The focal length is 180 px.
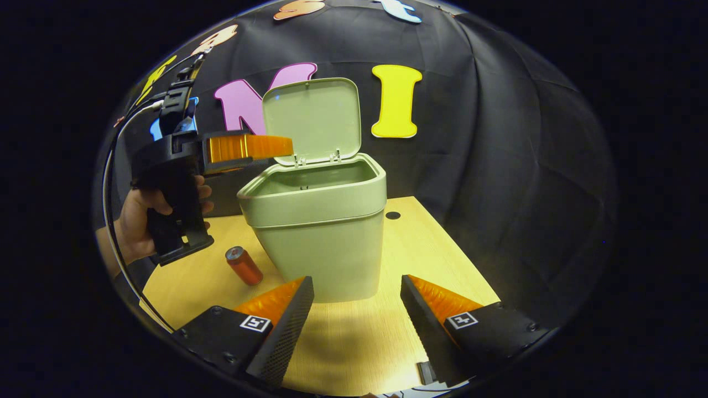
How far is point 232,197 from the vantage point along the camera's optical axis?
63.8 cm

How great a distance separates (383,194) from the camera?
0.212m

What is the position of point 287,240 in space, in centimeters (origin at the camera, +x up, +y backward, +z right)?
(-5.5, -22.0, -8.9)

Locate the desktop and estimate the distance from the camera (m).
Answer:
(420,260), 0.431 m

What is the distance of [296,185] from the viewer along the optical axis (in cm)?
39.0

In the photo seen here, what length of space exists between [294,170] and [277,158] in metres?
0.049

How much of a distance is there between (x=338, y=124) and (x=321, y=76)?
27.1 centimetres

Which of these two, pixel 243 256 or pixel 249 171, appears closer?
pixel 243 256

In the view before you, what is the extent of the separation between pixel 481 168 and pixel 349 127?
0.533m

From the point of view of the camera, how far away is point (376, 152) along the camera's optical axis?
575 millimetres

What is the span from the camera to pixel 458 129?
1.716 ft

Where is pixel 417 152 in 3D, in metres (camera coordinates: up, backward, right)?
(0.212, -0.587, 0.229)

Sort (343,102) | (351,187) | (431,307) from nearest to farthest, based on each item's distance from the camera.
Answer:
(431,307), (351,187), (343,102)

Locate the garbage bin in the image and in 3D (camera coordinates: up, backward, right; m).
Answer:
(321, 232), at (-0.039, -0.216, -0.041)

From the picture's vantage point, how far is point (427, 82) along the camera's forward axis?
1.346ft

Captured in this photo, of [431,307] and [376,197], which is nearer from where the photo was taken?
[431,307]

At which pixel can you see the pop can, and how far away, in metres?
(243, 265), 0.333 metres

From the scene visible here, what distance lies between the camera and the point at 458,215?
2.261 feet

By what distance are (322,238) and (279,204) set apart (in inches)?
2.92

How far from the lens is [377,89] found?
432 mm
